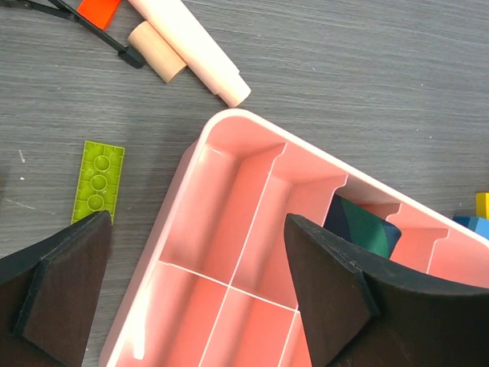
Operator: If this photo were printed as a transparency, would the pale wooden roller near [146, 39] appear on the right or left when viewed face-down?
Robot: Right
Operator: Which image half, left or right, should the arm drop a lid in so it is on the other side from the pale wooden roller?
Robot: Right
